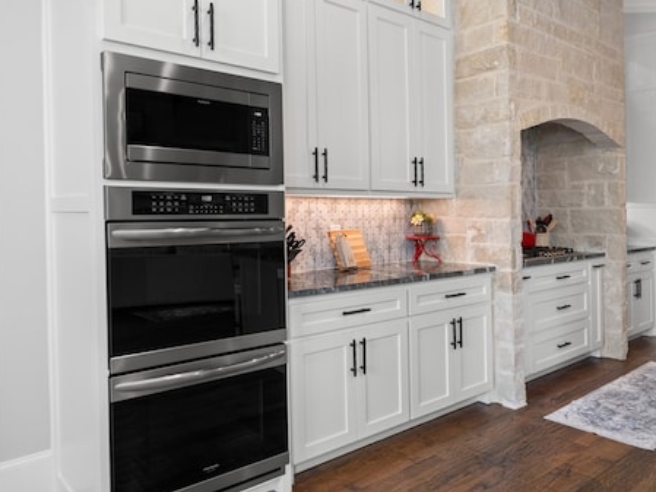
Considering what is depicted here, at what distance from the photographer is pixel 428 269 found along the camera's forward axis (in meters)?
3.54

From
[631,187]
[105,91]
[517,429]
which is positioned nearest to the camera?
[105,91]

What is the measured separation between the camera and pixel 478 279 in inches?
142

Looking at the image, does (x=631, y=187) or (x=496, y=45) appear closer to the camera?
(x=496, y=45)

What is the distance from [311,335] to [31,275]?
1286mm

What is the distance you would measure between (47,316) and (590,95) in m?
3.92

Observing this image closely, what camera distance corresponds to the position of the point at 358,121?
3.28 meters

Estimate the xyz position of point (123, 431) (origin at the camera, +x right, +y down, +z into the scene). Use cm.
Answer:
(-74, 67, 214)

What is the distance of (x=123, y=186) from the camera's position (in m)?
2.09

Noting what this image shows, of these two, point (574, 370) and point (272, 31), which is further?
point (574, 370)

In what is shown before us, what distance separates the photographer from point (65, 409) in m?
2.51

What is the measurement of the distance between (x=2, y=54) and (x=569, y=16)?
3.61 m

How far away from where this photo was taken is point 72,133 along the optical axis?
2285mm

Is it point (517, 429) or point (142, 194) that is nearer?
point (142, 194)

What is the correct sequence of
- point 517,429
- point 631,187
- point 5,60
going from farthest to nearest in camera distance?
point 631,187
point 517,429
point 5,60

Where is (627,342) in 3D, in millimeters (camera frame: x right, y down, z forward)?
(2504, 803, 4857)

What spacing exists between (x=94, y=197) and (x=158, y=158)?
27cm

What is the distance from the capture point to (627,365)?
4508 mm

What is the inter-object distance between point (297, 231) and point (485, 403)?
163cm

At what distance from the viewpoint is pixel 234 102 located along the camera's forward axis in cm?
239

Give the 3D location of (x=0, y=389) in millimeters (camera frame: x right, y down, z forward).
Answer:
(-1419, 619, 2554)

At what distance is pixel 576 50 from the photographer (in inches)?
163

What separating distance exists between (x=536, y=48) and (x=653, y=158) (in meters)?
2.48
